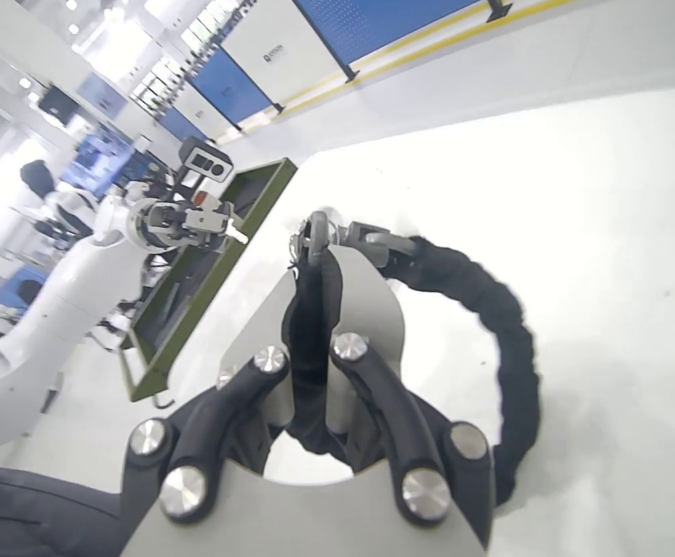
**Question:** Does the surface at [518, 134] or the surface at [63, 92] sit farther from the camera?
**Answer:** surface at [63, 92]

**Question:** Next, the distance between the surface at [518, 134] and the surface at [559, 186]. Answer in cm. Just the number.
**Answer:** 10

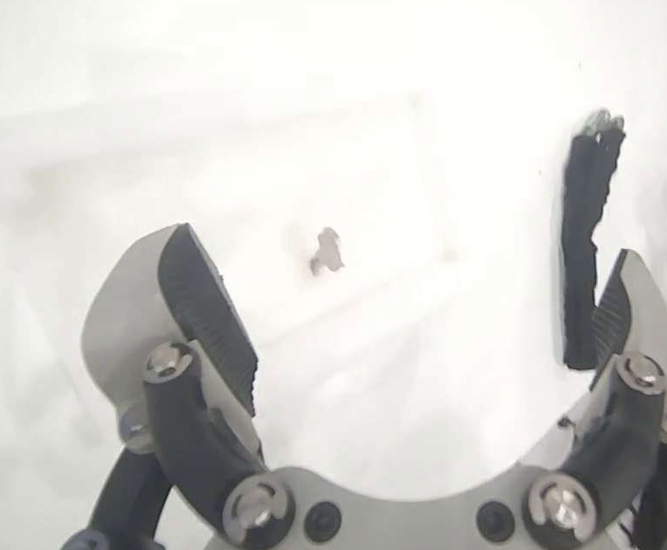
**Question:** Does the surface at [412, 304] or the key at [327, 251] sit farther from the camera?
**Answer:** surface at [412, 304]

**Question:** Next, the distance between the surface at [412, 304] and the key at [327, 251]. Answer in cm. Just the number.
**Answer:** 10

